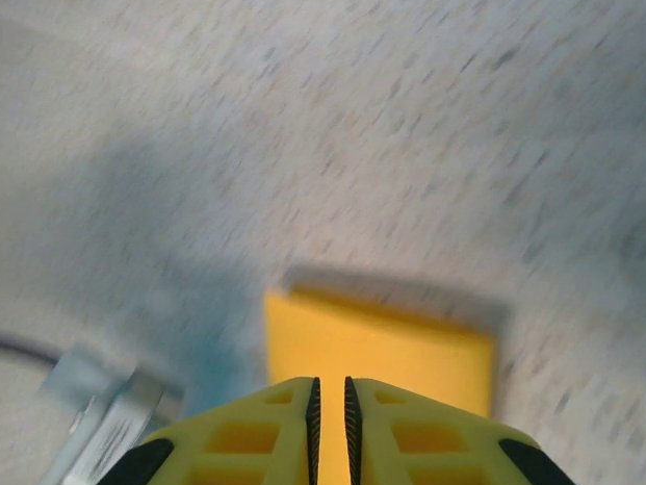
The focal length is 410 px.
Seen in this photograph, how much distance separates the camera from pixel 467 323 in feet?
0.437

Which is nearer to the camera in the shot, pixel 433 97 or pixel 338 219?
pixel 433 97

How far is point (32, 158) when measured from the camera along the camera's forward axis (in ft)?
1.307

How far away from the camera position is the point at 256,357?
0.197 metres

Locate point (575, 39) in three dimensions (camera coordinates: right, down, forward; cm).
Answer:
(7.2, -5.8, 11.4)

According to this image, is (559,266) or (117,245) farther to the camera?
(117,245)

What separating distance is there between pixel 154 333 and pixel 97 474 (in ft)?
0.372

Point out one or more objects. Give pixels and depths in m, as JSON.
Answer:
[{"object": "paper", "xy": [378, 340], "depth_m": 0.150}]

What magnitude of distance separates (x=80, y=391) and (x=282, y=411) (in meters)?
0.147

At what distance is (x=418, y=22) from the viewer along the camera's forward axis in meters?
0.144

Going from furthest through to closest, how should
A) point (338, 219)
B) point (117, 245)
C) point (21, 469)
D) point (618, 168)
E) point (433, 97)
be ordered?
point (21, 469) > point (117, 245) > point (338, 219) > point (433, 97) > point (618, 168)

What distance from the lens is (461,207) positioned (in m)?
0.134

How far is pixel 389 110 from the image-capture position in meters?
0.151

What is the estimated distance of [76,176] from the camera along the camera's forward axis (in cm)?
33.2

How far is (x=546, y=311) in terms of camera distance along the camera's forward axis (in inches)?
4.66

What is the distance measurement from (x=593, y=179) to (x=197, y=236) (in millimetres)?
186

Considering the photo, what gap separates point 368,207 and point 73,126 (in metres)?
0.298

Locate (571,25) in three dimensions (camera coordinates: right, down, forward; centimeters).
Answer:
(7.1, -6.2, 11.4)
